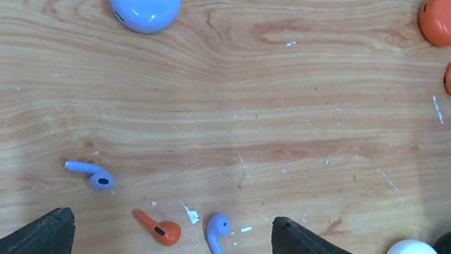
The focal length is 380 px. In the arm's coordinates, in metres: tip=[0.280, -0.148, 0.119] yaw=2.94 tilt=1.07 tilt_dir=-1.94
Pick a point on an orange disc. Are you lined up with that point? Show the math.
Orange disc: at (446, 16)
Going straight down, the gripper lands at: (126, 229)
Error right in the image ≈ 0.267 m
Error up in the image ≈ 0.189 m
Image right, in the arm's axes = (cos(yaw), sin(yaw)) = (cos(2.94), sin(2.94)) = (-0.980, 0.200)
Image up, in the arm's axes = (-sin(yaw), cos(yaw)) = (-0.200, -0.980)
Move = error right × image right + error up × image up = 0.267 × (-0.980, 0.200) + 0.189 × (-0.200, -0.980) = (-0.299, -0.132) m
Target = tip + move = (0.280, -0.148) + (-0.299, -0.132) = (-0.019, -0.280) m
Distance to move = √((-0.299)² + (-0.132)²) = 0.327 m
Lined up (within 0.02 m)? 0.327 ≥ 0.02, so no
